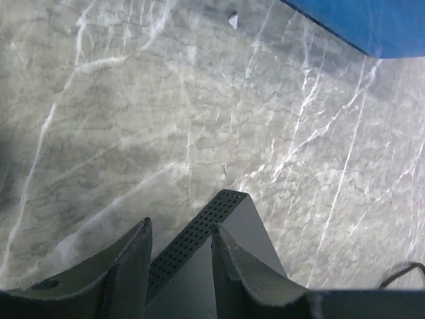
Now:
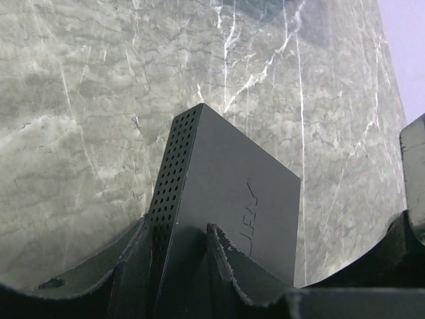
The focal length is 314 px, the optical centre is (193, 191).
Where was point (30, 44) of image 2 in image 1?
[175, 111]
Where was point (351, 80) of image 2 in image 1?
[403, 131]
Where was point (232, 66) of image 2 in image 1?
[303, 123]
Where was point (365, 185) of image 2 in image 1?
[379, 228]
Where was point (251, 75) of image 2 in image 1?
[315, 130]
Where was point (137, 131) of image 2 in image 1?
[223, 175]
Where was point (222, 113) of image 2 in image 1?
[284, 162]
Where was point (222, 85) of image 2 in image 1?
[290, 139]
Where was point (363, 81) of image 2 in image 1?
[413, 132]
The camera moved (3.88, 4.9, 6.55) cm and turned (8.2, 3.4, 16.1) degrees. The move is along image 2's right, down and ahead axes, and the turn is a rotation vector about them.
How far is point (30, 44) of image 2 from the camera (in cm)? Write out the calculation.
Same point in image 1: (175, 111)
Lens distortion: small
Without the rotation = (175, 111) rotated by (-8.2, -3.4, -16.1) degrees = (142, 167)
Shift in y = 167 - 44 = 123 px
Pixels from centre = 167 - 191 = -24 px
Depth = (focal length * move down - pixels from centre * move ahead) / shift = (314 * 4.9 - (-24) * 6.55) / 123 = (1538.6 - (-157.2)) / 123 = 1695.8 / 123 = 13.8 cm
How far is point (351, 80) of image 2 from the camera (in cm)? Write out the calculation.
Same point in image 1: (403, 131)
Lens distortion: small
Without the rotation = (403, 131) rotated by (-8.2, -3.4, -16.1) degrees = (355, 128)
Shift in y = 128 - 80 = 48 px
Pixels from centre = 128 - 191 = -63 px
Depth = (focal length * move down - pixels from centre * move ahead) / shift = (314 * 4.9 - (-63) * 6.55) / 48 = (1538.6 - (-412.65)) / 48 = 1951.25 / 48 = 40.7 cm
